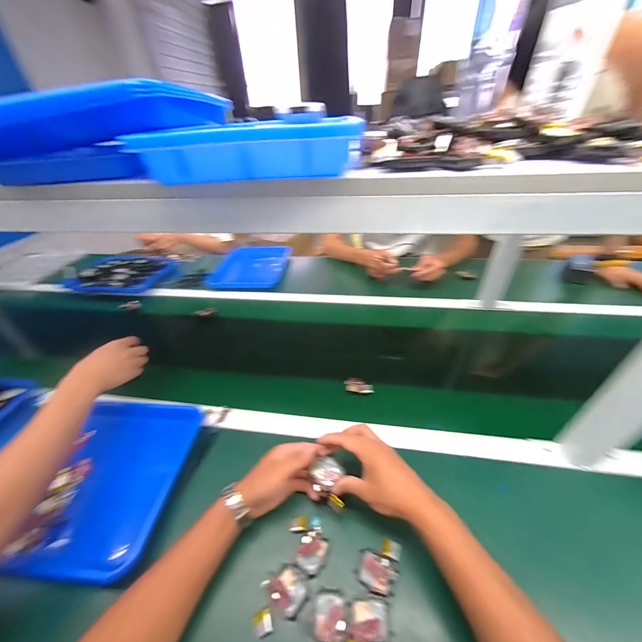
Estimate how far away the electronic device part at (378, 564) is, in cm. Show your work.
Edge pixels: (384, 538), (384, 597)
True span ≈ 7.6 cm
Span in the image = 597 − 538 = 59 px
Focal length ≈ 270 px
Depth = focal length × true span ÷ span in the image = 270 × 7.6 ÷ 59 = 34.8 cm
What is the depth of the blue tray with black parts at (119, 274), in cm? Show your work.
Edge pixels: (65, 277), (170, 277)
True span ≈ 41.1 cm
Span in the image = 170 − 65 = 105 px
Depth = focal length × true span ÷ span in the image = 270 × 41.1 ÷ 105 = 105.7 cm
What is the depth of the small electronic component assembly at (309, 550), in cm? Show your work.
Edge pixels: (304, 515), (312, 578)
True span ≈ 8.7 cm
Span in the image = √((312 − 304)² + (578 − 515)²) = 64 px
Depth = focal length × true span ÷ span in the image = 270 × 8.7 ÷ 64 = 36.7 cm
